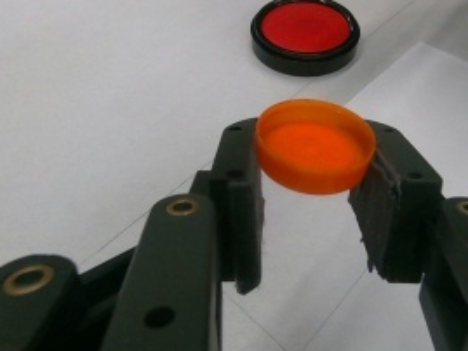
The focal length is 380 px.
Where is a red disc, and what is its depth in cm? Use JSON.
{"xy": [305, 26], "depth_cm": 23.9}
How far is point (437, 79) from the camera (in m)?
0.231
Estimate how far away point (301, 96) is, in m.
0.221
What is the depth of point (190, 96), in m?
0.219
